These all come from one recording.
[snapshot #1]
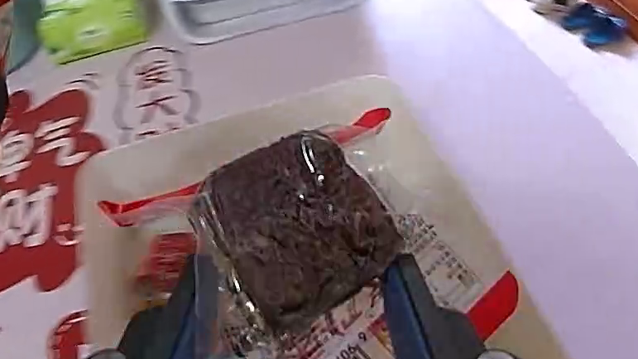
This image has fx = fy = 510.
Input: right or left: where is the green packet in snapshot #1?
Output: left
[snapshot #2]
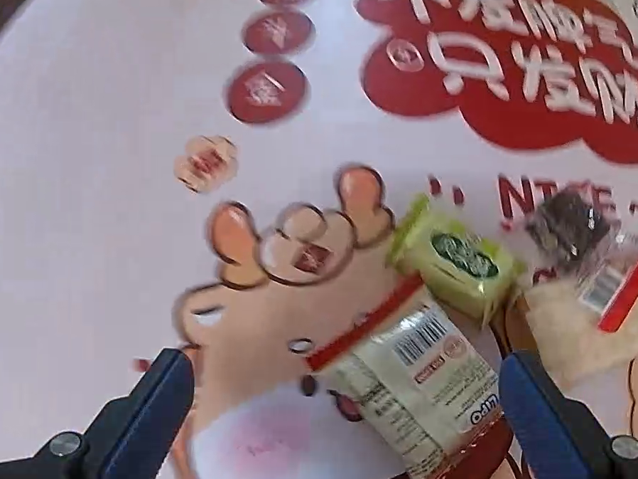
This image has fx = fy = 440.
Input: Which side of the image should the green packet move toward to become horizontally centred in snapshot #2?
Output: left
